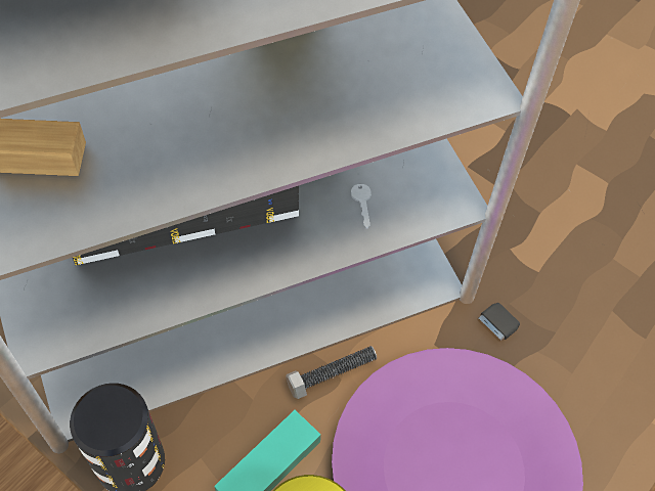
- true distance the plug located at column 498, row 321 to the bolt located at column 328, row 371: 191 mm
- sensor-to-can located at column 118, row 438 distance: 744 mm
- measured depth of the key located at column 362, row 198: 832 mm
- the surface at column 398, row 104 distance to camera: 697 mm
